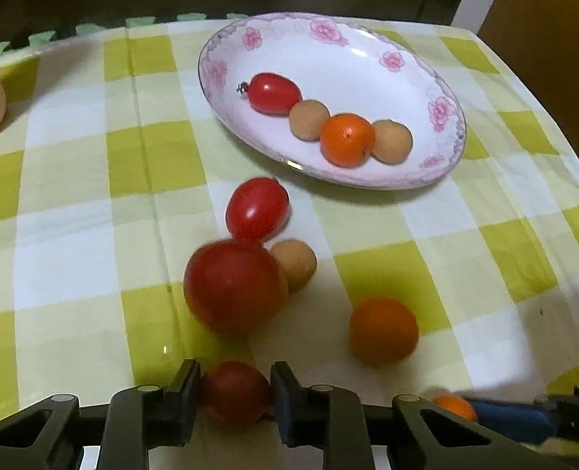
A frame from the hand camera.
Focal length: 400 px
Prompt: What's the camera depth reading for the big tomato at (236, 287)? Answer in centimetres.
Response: Maybe 15.0 cm.

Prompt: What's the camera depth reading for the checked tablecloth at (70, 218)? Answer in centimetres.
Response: Maybe 18.9 cm.

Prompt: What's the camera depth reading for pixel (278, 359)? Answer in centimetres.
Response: Maybe 17.5 cm.

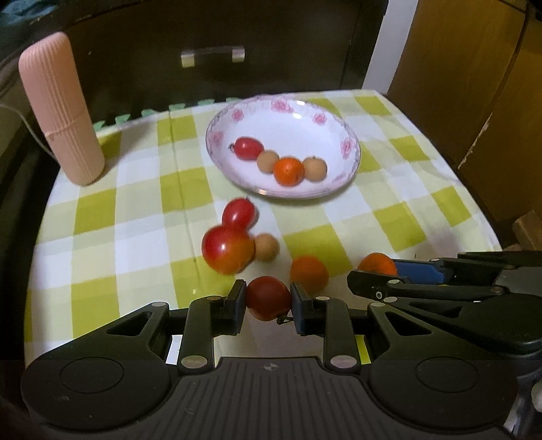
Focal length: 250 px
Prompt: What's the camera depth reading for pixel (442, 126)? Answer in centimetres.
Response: Maybe 65.2 cm.

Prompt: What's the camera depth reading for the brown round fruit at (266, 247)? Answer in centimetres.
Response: Maybe 22.2 cm.

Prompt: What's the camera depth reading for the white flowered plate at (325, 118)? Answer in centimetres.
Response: Maybe 31.8 cm.

